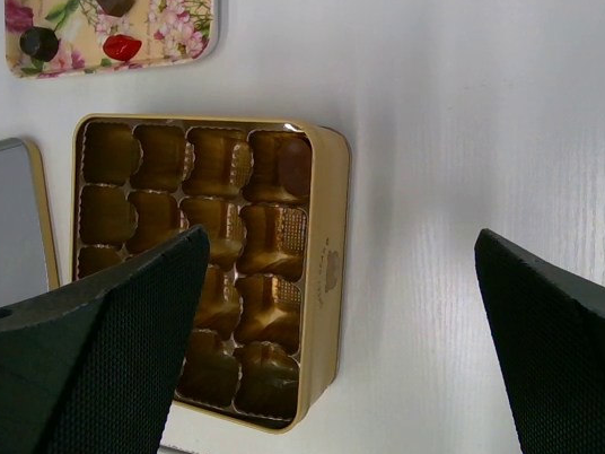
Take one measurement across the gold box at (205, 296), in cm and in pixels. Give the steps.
True size ≈ 17.9 cm
Edges: (200, 412), (213, 119)
Size in the image = sqrt((213 - 200)^2 + (412 - 119)^2) = 293 px
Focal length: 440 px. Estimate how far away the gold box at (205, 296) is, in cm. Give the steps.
Distance = focal length * true size / size in the image = 440 * 17.9 / 293 = 26.9 cm
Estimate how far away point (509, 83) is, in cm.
25.7
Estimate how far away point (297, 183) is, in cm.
27.5
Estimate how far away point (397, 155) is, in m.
0.281
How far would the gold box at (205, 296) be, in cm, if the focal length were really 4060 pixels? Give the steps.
Distance = focal length * true size / size in the image = 4060 * 17.9 / 293 = 248.0 cm
